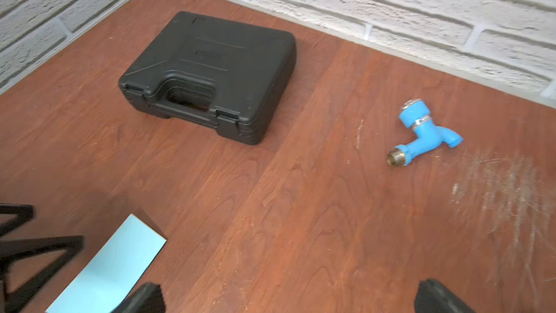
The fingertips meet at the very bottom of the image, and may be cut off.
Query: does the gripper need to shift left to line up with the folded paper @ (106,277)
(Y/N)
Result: Y
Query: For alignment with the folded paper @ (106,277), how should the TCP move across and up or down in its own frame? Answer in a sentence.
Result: Aligning the claw with the folded paper @ (106,277) in the gripper's own frame takes 0.229 m left and 0.188 m down.
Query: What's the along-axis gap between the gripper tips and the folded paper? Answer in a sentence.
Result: Only counting the approach direction, the folded paper is forward of the fingertip plane by 0.157 m.
